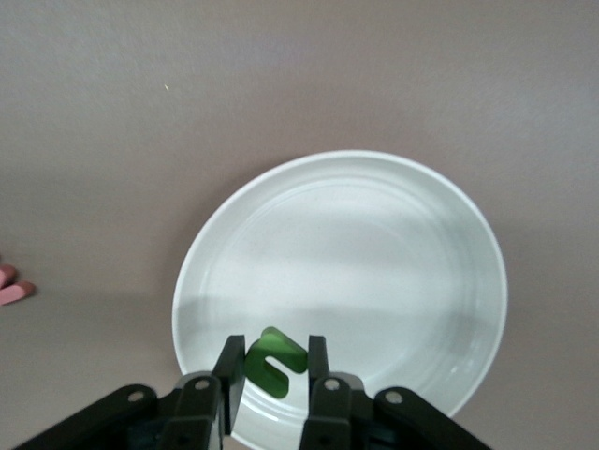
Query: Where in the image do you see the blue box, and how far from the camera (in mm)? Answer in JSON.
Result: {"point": null, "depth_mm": null}
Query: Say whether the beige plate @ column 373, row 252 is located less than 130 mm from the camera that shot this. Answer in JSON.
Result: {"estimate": false}
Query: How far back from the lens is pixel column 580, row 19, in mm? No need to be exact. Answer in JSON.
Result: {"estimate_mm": 213}
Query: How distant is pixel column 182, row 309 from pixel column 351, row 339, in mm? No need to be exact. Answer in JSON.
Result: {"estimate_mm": 108}
